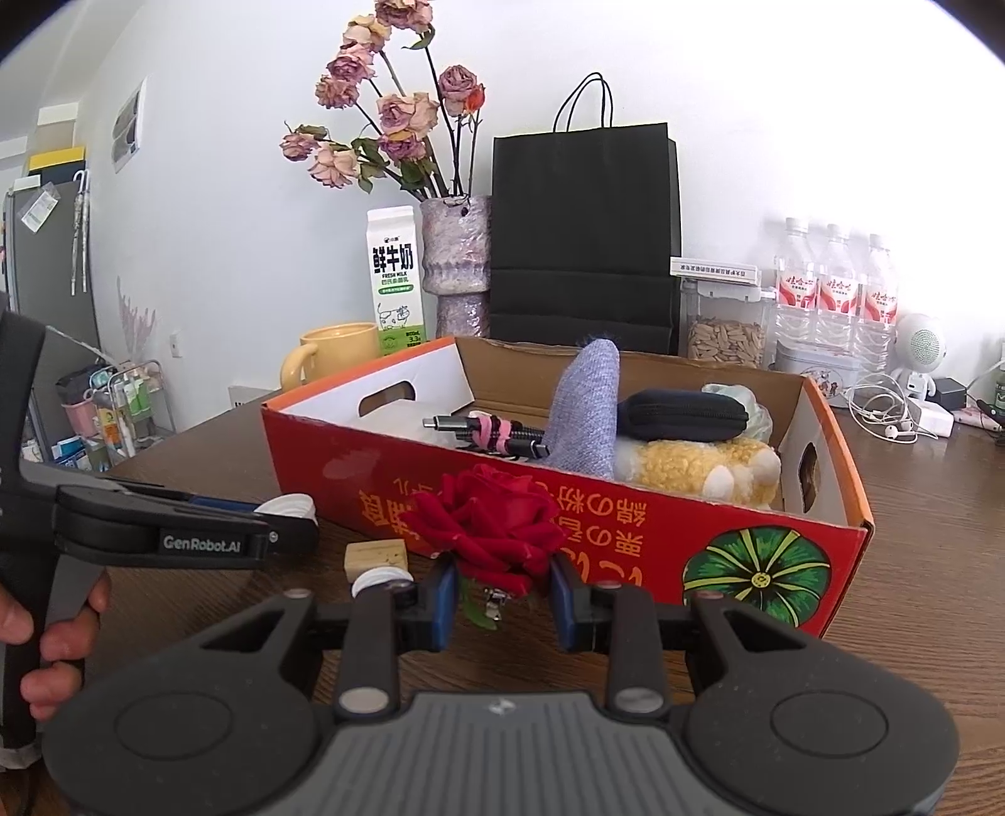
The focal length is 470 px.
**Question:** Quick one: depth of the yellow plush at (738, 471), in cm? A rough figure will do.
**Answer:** Its depth is about 21cm.

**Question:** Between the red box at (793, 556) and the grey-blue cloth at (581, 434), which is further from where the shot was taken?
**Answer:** The grey-blue cloth is deeper.

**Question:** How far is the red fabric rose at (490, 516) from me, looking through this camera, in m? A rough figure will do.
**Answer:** Maybe 0.13m.

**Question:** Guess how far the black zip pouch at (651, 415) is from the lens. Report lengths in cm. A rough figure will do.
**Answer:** About 23cm from the camera.

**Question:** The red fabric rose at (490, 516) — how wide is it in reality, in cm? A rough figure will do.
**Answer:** Approximately 5cm.

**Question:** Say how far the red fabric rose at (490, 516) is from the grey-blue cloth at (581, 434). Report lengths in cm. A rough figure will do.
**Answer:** approx 11cm

